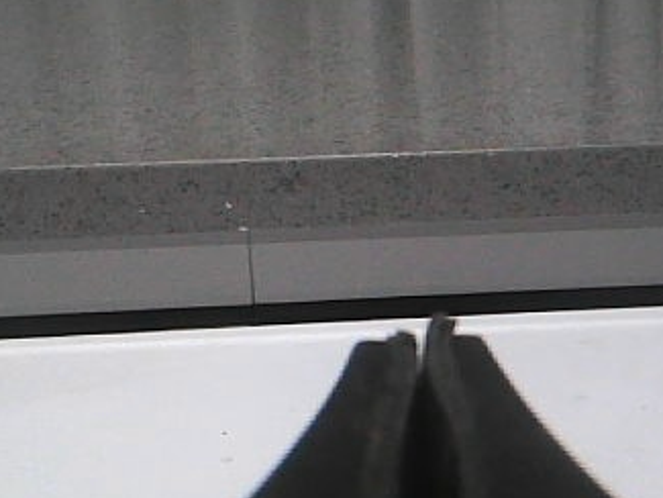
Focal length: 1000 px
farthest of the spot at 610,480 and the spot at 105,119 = spot at 105,119
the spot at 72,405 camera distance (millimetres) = 492
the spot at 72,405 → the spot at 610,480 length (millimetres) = 249
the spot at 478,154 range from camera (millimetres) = 501
